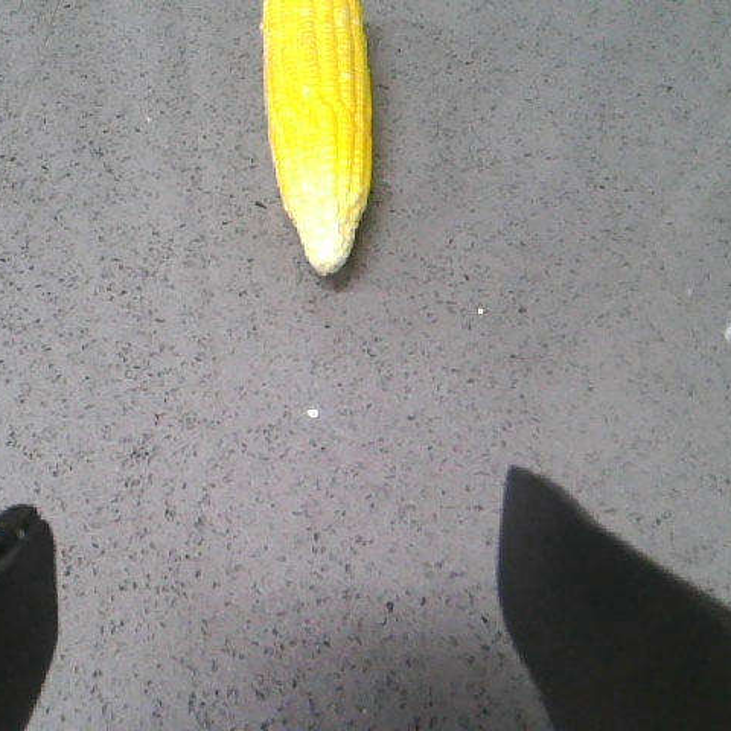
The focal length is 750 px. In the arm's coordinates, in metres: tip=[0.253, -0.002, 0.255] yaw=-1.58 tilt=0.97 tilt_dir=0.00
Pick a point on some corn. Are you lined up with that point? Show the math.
Corn: pixel (314, 41)
Where the gripper would land if it went straight down: (294, 718)
Error right in the picture ≈ 0.017 m
Error up in the picture ≈ 0.272 m
Picture right, in the arm's axes = (cos(yaw), sin(yaw)) = (cos(-1.58), sin(-1.58)) = (-0.009, -1.000)
Picture up, in the arm's axes = (-sin(yaw), cos(yaw)) = (1.000, -0.009)
Move = error right × picture right + error up × picture up = 0.017 × (-0.009, -1.000) + 0.272 × (1.000, -0.009) = (0.272, -0.019) m
New position = tip + move = (0.253, -0.002) + (0.272, -0.019) = (0.525, -0.021) m
Length of the move = √(0.272² + (-0.019)²) = 0.273 m
Lined up (within 0.02 m)? 0.273 ≥ 0.02, so no
